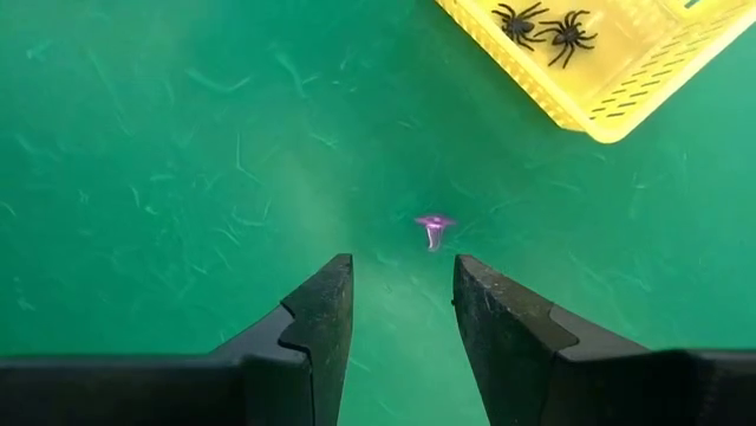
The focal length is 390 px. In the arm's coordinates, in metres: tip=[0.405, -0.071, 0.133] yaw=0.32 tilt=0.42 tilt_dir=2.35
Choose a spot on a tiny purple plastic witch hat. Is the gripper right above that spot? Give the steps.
Tiny purple plastic witch hat: at (434, 228)
Going straight down, the gripper lands at: (437, 244)
Offset right in the image ~ -0.002 m
Offset up in the image ~ 0.009 m
Image right, in the arm's axes = (cos(yaw), sin(yaw)) = (cos(0.32), sin(0.32)) = (0.949, 0.315)
Image up, in the arm's axes = (-sin(yaw), cos(yaw)) = (-0.315, 0.949)
Move = offset right * image right + offset up * image up = -0.002 * (0.949, 0.315) + 0.009 * (-0.315, 0.949) = (-0.005, 0.008) m
New position = tip + move = (0.405, -0.071) + (-0.005, 0.008) = (0.400, -0.063) m
Distance to move = sqrt((-0.005)**2 + 0.008**2) = 0.009 m
Lined up (within 0.02 m)? 0.009 < 0.02, so yes
